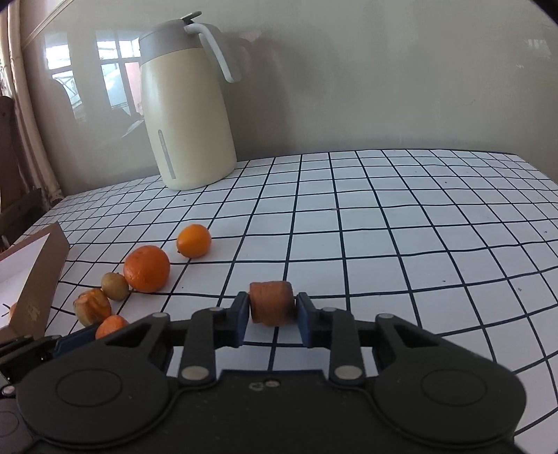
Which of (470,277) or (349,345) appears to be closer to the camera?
(349,345)

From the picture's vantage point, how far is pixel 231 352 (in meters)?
0.152

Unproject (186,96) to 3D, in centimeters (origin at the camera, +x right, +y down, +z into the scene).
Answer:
(-12.2, -19.9, 31.5)

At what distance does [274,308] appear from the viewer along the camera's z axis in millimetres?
135

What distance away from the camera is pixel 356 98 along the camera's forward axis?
15.56 inches

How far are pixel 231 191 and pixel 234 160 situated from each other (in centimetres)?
8.2

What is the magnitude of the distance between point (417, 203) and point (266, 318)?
0.723 feet

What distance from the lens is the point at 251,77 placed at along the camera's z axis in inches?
15.76

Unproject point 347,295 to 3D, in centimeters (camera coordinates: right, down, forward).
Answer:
(5.2, 4.1, 17.5)

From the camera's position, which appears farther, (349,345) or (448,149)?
(448,149)

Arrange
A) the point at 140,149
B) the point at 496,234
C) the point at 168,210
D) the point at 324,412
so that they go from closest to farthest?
the point at 324,412 → the point at 496,234 → the point at 168,210 → the point at 140,149

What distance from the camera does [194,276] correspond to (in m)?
0.220

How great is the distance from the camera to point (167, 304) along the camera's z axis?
0.641 feet

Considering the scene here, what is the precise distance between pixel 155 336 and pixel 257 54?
465 millimetres

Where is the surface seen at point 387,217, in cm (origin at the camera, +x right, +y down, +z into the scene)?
(11.6, -2.1, 24.5)

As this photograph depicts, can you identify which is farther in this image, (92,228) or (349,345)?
(92,228)

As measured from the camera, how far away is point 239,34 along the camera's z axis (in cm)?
35.5

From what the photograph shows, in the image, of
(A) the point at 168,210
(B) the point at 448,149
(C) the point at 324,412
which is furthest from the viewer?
(B) the point at 448,149

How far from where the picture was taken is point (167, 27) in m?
0.256

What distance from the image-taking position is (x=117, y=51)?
0.377 meters

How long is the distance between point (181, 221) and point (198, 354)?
26.9 centimetres

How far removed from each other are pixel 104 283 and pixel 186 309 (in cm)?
8.4

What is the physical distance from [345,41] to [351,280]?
40.2 cm
